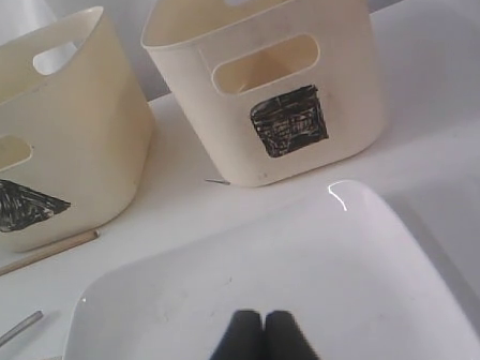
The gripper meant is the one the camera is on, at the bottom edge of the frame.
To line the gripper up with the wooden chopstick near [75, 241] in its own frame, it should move 173 mm to the left and 138 mm down.
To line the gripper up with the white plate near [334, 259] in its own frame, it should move 56 mm to the right and 88 mm down.
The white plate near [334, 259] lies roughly 250 mm from the fingertips.
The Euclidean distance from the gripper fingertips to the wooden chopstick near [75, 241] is 433 mm.
